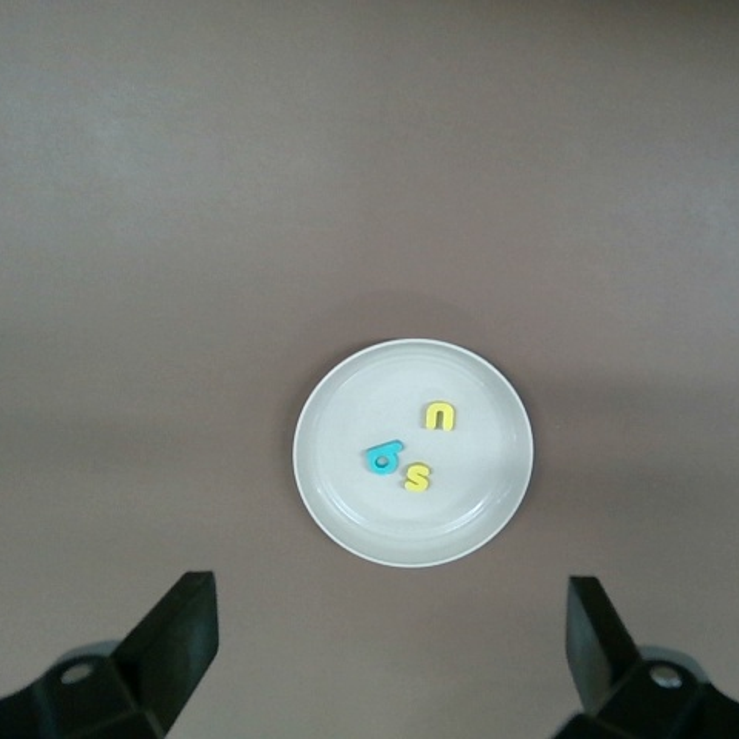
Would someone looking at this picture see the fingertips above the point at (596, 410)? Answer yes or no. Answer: No.
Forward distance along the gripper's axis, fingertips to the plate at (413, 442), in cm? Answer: 34.4cm more.
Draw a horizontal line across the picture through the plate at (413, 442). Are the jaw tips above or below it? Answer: The jaw tips appear below the plate at (413, 442) in the picture.
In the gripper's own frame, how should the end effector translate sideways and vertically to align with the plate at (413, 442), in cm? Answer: Move 0.6cm to the left and 4.1cm down.
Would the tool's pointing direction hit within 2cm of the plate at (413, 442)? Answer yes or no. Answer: no
